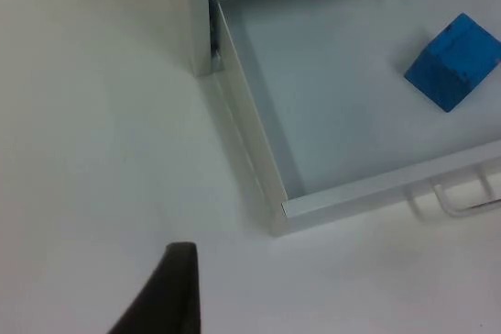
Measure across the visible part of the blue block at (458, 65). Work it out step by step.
True span ~ 4.8 cm
Edge pixels: (432, 41), (478, 84)
Span in pixels = sqrt((478 - 432)**2 + (84 - 41)**2) = 63 px
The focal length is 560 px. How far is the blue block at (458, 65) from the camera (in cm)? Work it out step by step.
Distance = focal length * true span / span in pixels = 560 * 4.8 / 63 = 42.7 cm
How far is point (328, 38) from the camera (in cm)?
51.2
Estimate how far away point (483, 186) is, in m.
0.46
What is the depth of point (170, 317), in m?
0.09
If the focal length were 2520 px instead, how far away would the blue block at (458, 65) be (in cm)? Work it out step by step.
Distance = focal length * true span / span in pixels = 2520 * 4.8 / 63 = 192.0 cm
